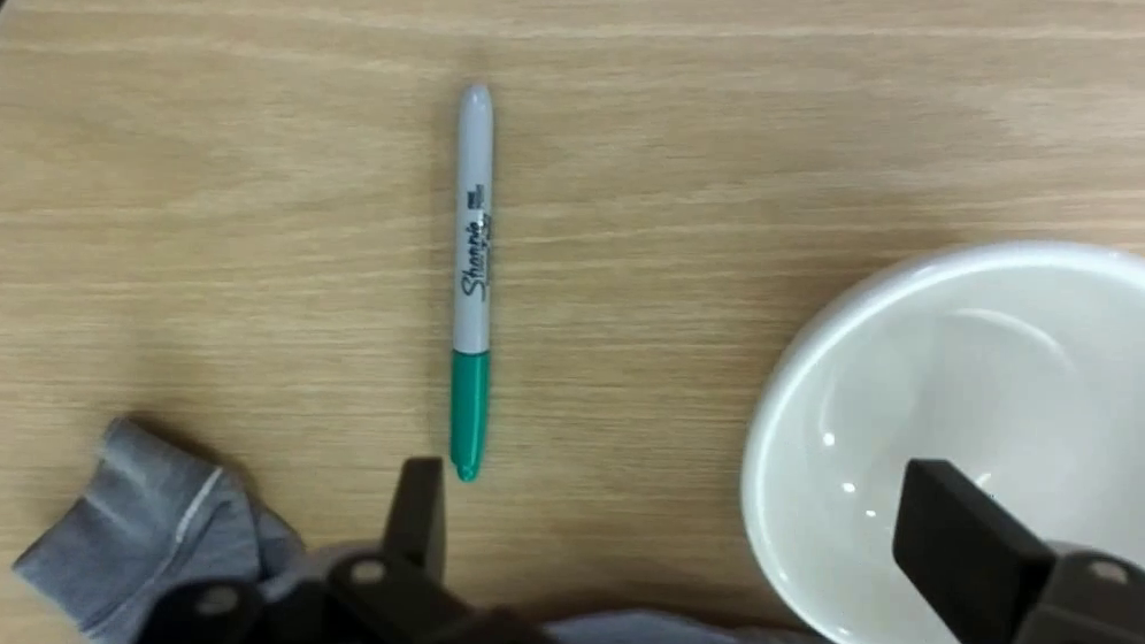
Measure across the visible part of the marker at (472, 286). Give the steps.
True size: about 13.5 cm
Edge pixels: (467, 480), (478, 85)
Size in the image = sqrt((478 - 467)^2 + (480 - 85)^2) = 395 px
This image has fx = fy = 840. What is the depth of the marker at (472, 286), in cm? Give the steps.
Distance = focal length * true size / size in the image = 840 * 13.5 / 395 = 28.7 cm
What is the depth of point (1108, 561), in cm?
11.6
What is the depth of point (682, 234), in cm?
27.5
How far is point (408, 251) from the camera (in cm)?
28.8
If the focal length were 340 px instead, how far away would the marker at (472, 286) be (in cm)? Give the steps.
Distance = focal length * true size / size in the image = 340 * 13.5 / 395 = 11.6 cm
